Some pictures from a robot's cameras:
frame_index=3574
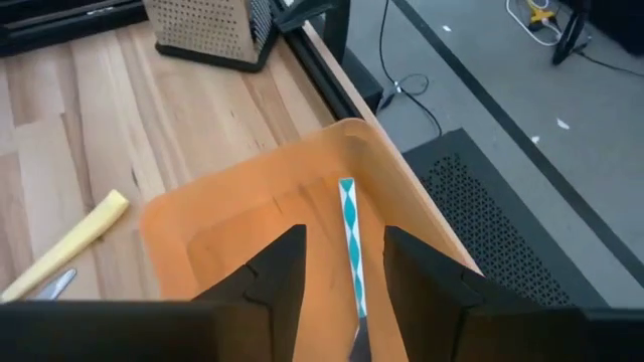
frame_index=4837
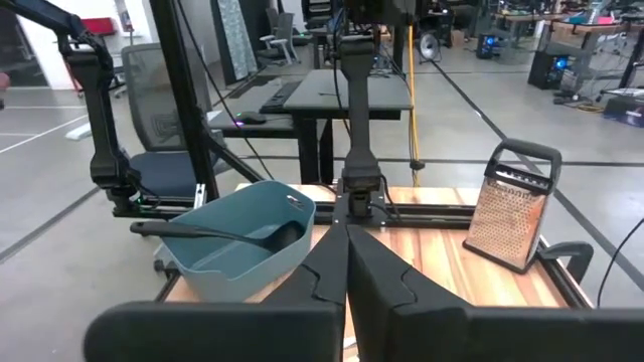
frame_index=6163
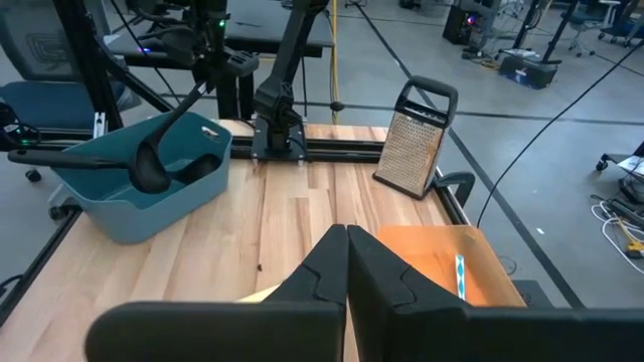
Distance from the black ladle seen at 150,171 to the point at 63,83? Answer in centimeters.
Approximately 164.2 cm.
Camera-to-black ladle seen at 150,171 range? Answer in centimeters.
55.0 cm, roughly.
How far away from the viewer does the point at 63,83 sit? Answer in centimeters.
I'd estimate 170.1 cm.
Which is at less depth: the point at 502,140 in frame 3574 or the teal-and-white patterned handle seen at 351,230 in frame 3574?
That would be the teal-and-white patterned handle seen at 351,230 in frame 3574.
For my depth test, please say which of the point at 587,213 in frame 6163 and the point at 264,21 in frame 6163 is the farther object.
The point at 587,213 in frame 6163 is further.
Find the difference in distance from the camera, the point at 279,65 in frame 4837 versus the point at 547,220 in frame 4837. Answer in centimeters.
The point at 279,65 in frame 4837 sits 316.4 cm further back.
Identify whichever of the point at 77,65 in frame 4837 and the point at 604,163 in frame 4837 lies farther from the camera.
That's the point at 604,163 in frame 4837.
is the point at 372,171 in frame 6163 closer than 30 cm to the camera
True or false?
False.
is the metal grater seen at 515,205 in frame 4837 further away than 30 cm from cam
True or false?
True.
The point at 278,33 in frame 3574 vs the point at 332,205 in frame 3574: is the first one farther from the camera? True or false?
True.
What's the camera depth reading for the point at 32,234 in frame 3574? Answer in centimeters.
Close to 27.6 cm.
